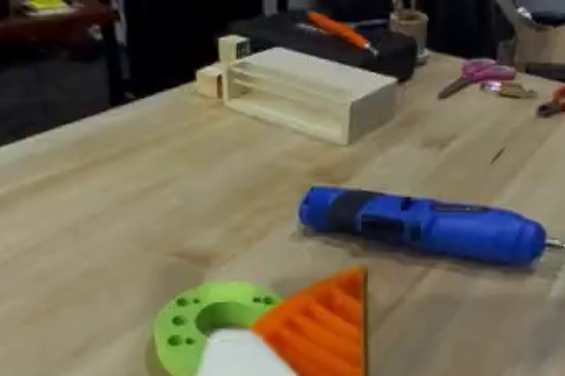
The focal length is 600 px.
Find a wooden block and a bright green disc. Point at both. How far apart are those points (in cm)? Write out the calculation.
Wooden block: at (296, 89), depth: about 69.8 cm
Bright green disc: at (220, 306), depth: about 40.4 cm
Difference in the image plane: about 22.6 cm
Depth difference = 69.8 - 40.4 = 29.4 cm
Straight-line distance = sqrt(difference in the image plane^2 + depth difference^2) = sqrt(22.6^2 + 29.4^2) = 37.1 cm
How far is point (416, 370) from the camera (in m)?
0.393
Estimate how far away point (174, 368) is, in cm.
35.9
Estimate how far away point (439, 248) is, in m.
0.490
